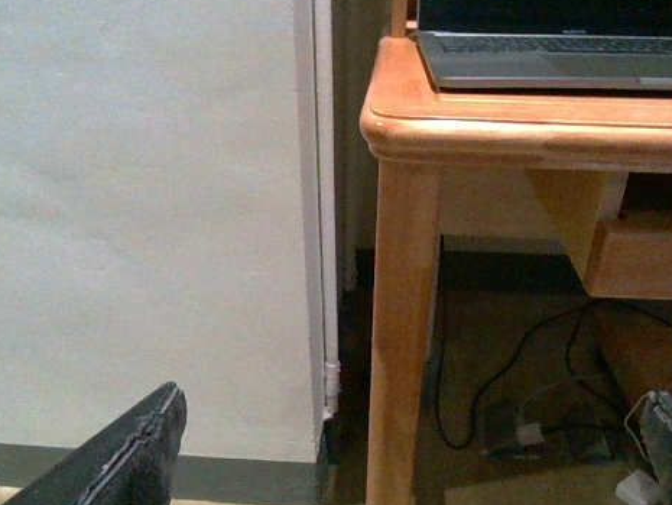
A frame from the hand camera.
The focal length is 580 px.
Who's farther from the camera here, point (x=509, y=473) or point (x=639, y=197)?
Point (x=509, y=473)
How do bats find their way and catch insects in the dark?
Many bats make high-pitched calls and listen for the echoes.
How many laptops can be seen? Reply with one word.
One
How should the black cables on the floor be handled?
Lift gently, without yanking them.
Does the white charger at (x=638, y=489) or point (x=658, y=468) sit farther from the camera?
The white charger at (x=638, y=489)
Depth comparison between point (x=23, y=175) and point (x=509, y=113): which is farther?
Point (x=23, y=175)
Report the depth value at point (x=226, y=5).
59.1 cm
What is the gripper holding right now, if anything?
The gripper isn't holding anything.
